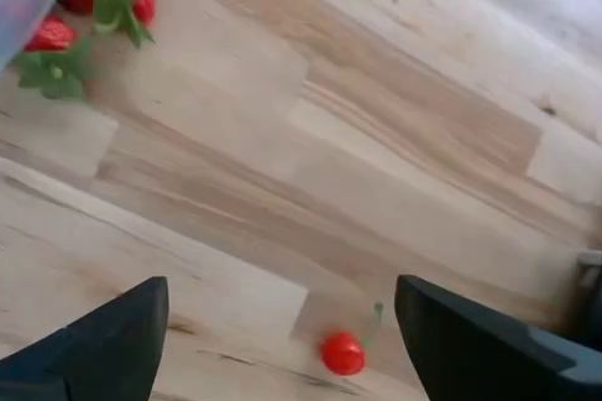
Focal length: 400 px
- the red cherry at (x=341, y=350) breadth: 1.0in
